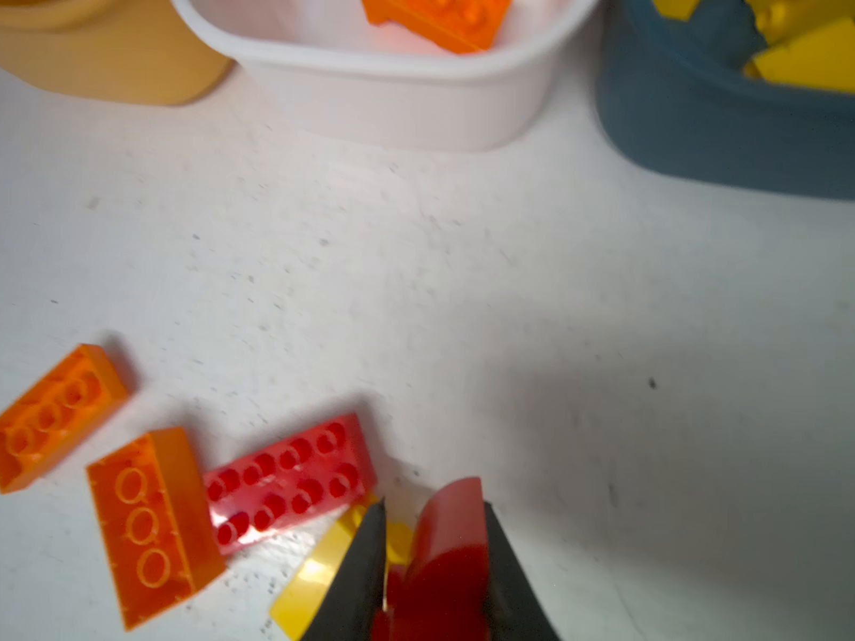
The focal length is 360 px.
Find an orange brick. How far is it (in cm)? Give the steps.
Location: (73, 399)
Edge pixels: (26, 392), (74, 447)
Span in pixels = √((74 − 26)² + (447 − 392)²) = 73 px
Actual span ≈ 3.5 cm
Depth = focal length × actual span / span in pixels = 360 × 3.5 / 73 = 17.3 cm
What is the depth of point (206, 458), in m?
0.171
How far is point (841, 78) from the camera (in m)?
0.133
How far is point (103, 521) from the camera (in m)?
0.148
